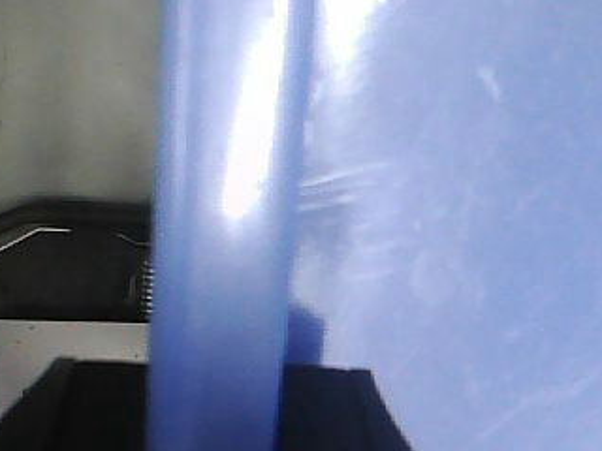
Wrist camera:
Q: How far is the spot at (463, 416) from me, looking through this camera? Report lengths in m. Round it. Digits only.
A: 0.19
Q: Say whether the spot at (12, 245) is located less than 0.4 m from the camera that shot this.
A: No.
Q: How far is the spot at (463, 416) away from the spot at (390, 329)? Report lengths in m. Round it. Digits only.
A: 0.04
